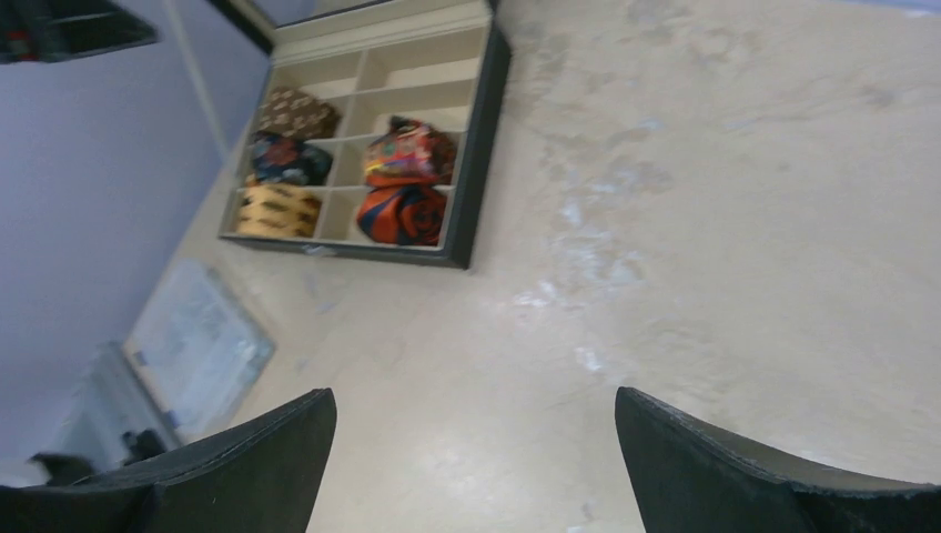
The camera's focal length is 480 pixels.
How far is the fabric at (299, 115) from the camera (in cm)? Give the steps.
Physical span ≈ 5.6 cm
Edge pixels: (294, 138), (305, 94)
Span in the image = sqrt((305 - 294)^2 + (138 - 94)^2) = 45 px
Depth = focal length * physical span / span in the image = 480 * 5.6 / 45 = 59.7 cm
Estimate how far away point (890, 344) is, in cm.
31.0
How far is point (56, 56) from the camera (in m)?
0.332
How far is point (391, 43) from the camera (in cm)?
53.9
